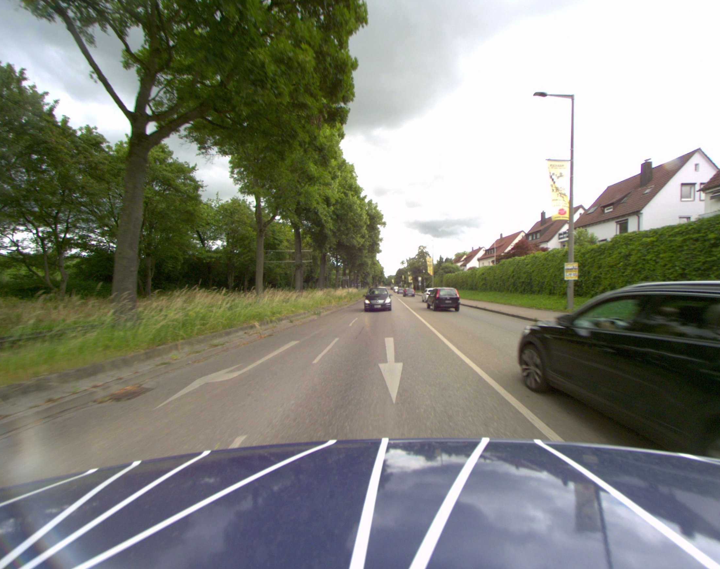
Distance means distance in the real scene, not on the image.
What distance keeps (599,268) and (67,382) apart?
65.0ft

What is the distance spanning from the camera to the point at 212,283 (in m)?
38.6

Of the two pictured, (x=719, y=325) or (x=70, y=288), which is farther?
(x=70, y=288)

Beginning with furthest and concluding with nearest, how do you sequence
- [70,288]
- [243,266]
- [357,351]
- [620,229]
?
1. [243,266]
2. [620,229]
3. [70,288]
4. [357,351]

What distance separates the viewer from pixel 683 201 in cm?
2355

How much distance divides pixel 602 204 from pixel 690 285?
28.3m

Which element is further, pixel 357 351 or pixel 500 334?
pixel 500 334

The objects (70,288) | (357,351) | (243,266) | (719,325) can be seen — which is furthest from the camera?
(243,266)

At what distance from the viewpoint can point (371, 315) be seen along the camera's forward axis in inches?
701

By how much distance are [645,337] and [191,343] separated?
8815 millimetres

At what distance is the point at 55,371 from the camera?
522cm

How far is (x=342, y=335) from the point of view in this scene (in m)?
10.5

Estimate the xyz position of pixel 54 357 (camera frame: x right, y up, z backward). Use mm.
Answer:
(-5408, -1317, -5817)

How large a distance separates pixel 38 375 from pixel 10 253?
24.3m

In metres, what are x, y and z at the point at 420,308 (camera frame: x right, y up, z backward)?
(4.57, -1.79, -21.49)

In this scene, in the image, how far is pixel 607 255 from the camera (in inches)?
546

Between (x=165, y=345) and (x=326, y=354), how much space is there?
362cm

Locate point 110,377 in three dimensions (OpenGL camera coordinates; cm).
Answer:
(-437, -165, -564)

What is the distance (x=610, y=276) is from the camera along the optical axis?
13.6 meters

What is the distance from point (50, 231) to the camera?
19.6 m

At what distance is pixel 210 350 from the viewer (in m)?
8.20

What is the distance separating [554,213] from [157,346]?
18332mm

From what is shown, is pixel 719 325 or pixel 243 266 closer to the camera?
pixel 719 325
